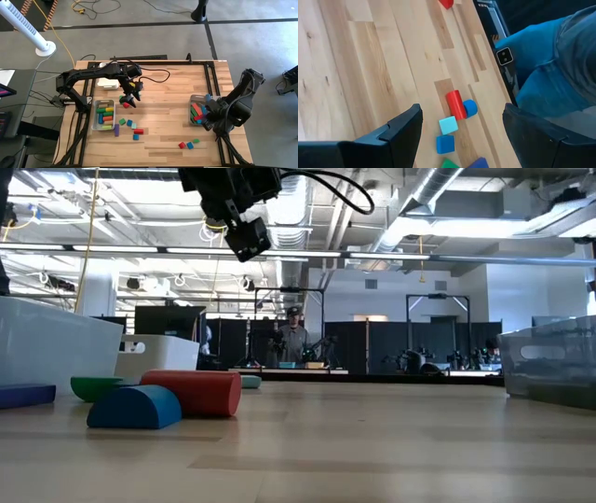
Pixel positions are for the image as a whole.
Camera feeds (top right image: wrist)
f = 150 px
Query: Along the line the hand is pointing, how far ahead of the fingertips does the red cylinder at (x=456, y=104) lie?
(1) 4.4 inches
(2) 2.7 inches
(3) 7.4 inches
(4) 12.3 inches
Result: 3
